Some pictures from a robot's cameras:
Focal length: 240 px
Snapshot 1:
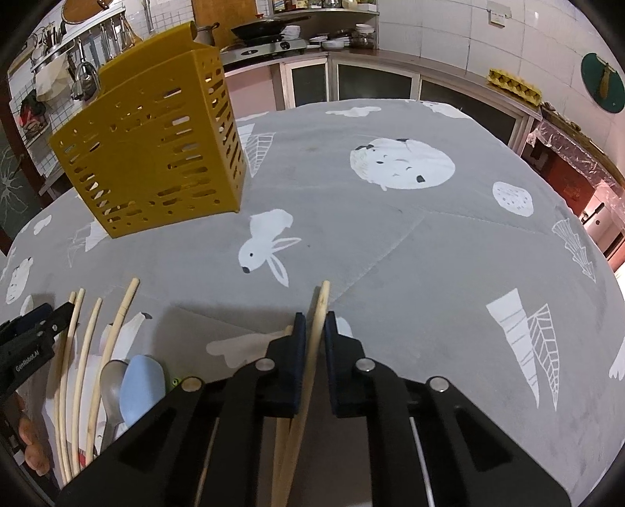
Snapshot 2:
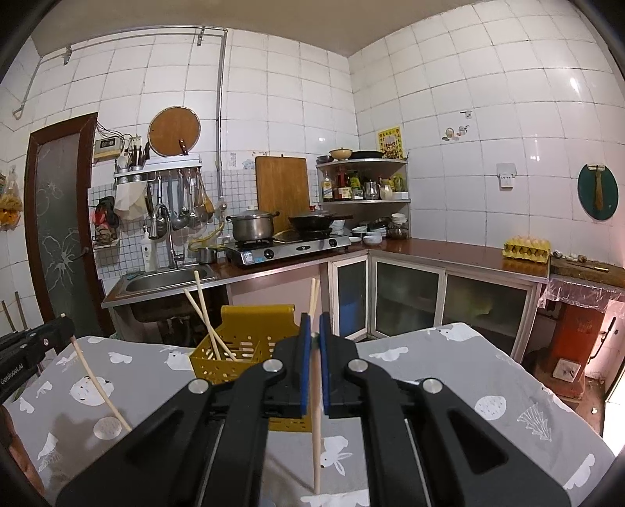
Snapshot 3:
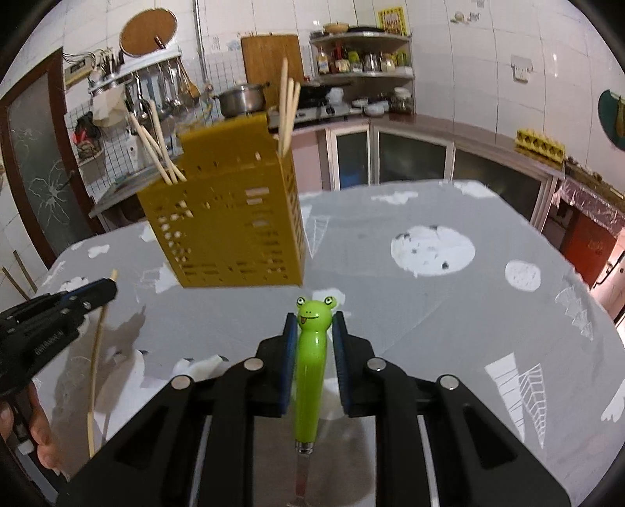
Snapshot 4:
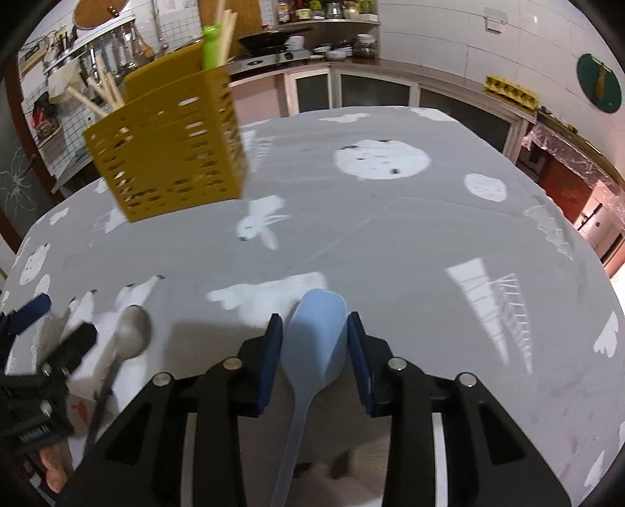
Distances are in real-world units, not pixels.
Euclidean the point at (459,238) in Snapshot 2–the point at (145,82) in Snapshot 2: 2.551 m.
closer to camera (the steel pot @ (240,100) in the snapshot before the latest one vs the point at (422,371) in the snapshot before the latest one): The point at (422,371) in the snapshot before the latest one.
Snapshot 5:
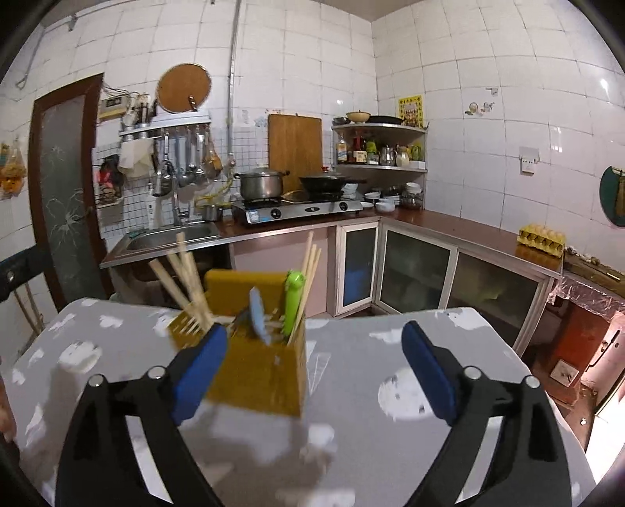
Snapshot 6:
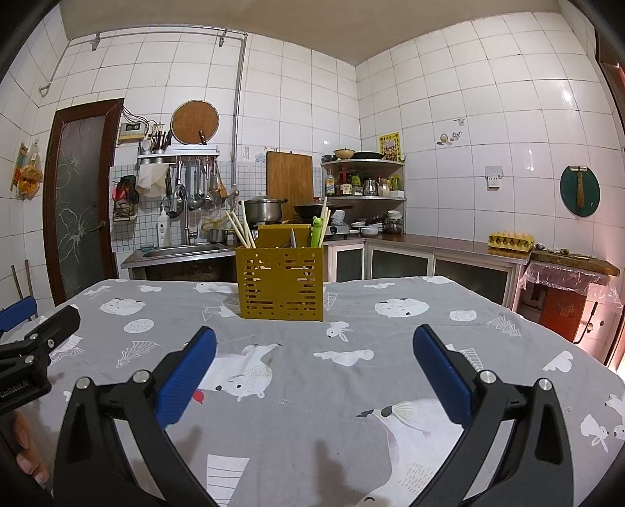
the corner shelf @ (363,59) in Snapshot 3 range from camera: 1.287 m.
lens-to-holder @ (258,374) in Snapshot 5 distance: 0.233 m.
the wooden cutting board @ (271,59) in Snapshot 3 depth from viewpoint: 1.209 m.
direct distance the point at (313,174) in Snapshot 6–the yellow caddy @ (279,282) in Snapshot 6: 1.821 m.
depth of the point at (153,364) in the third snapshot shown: 0.179 m.
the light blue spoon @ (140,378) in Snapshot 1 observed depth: 0.093 m.
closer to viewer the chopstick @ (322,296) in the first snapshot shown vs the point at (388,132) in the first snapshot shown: The chopstick @ (322,296) in the first snapshot shown.
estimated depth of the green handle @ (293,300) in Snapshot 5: 0.265 m.
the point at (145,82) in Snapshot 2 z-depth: 1.032 m.
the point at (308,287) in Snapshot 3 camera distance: 0.244 m.
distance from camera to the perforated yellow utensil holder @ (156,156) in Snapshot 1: 0.135 m.
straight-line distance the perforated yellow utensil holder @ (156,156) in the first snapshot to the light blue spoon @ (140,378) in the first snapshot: 0.146 m.
